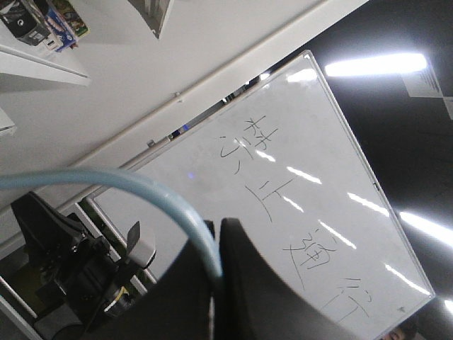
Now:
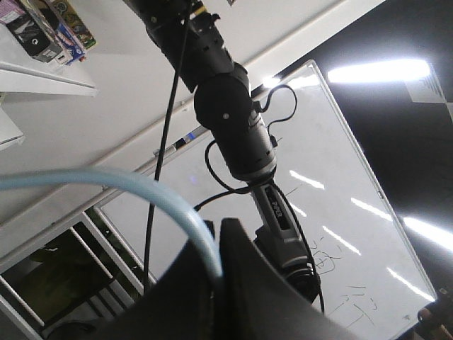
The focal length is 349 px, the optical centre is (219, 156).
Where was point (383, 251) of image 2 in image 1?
[379, 244]
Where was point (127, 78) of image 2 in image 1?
[121, 69]
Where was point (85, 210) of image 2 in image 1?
[79, 202]
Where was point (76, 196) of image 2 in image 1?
[68, 187]
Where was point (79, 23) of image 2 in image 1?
[71, 9]
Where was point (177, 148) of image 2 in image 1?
[171, 139]
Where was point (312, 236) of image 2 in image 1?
[307, 229]
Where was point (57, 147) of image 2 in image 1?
[50, 138]
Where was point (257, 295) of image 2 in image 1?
on the gripper
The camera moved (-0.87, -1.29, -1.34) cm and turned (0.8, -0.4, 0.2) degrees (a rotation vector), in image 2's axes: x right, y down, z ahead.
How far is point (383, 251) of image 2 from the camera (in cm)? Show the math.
Match in image 1: (379, 244)
Lens distortion: small
Corrected for the turn = (379, 244) rotated by (-0.8, 0.4, -0.2) degrees = (383, 249)
Parallax in y = 249 - 251 = -2 px, too small to triangulate
Depth by eye ~ 130.9 cm
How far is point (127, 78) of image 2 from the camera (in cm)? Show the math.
Match in image 1: (121, 69)
Lens distortion: small
Corrected for the turn = (121, 69) rotated by (-0.8, 0.4, -0.2) degrees = (124, 75)
Parallax in x = 124 - 127 = -3 px, too small to triangulate
Depth by eye ~ 136.6 cm
